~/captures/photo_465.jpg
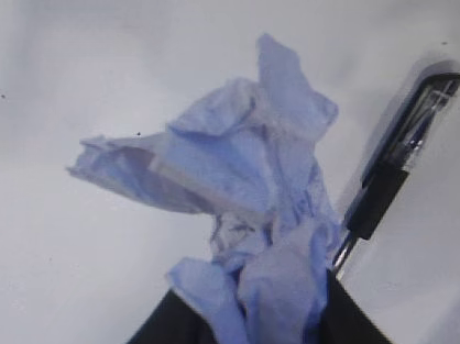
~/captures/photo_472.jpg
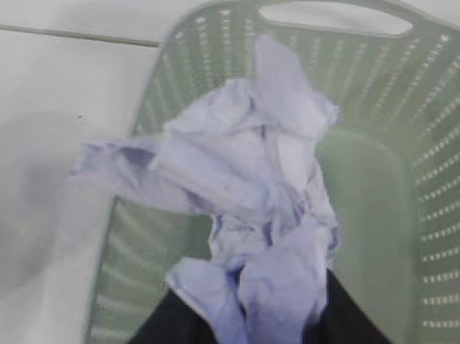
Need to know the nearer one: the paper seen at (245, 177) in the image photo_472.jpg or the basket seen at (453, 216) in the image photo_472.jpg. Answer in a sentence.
Of the paper seen at (245, 177) in the image photo_472.jpg and the basket seen at (453, 216) in the image photo_472.jpg, the one in front from the camera's view is the paper.
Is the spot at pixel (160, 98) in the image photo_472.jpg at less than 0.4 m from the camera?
Yep.
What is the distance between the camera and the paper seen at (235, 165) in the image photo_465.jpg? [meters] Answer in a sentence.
The paper seen at (235, 165) in the image photo_465.jpg sits 0.096 m from the camera.
